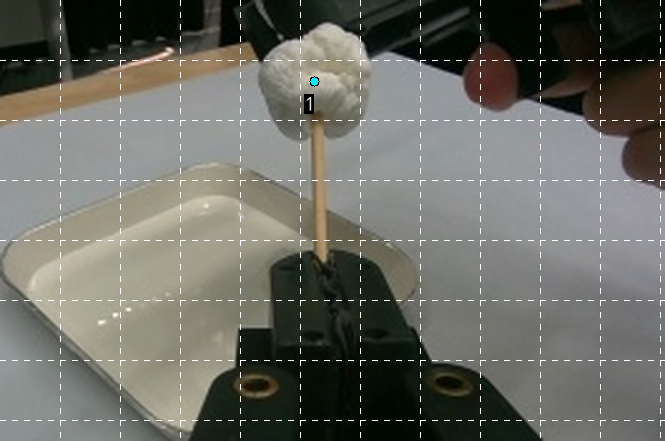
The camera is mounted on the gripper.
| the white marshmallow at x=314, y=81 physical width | 2.0 cm |
